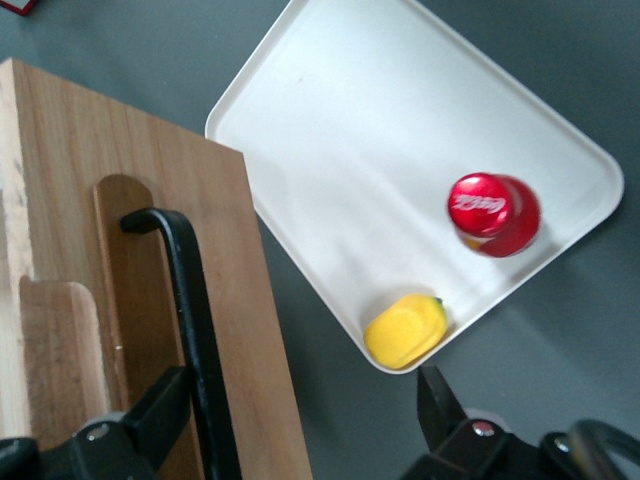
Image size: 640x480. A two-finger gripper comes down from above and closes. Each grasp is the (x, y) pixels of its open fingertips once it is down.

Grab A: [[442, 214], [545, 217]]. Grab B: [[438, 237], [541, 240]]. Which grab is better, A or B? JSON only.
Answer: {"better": "A", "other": "slips"}

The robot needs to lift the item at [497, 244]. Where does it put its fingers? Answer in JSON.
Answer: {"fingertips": [[429, 221], [563, 210]]}

